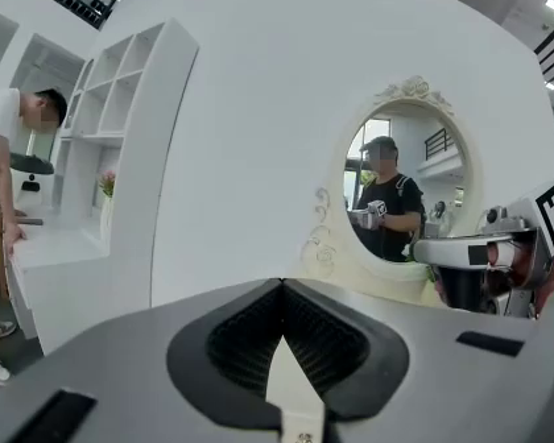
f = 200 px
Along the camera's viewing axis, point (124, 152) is 69 centimetres out.
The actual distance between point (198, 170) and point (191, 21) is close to 105 centimetres.
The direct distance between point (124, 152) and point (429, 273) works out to 123 centimetres.
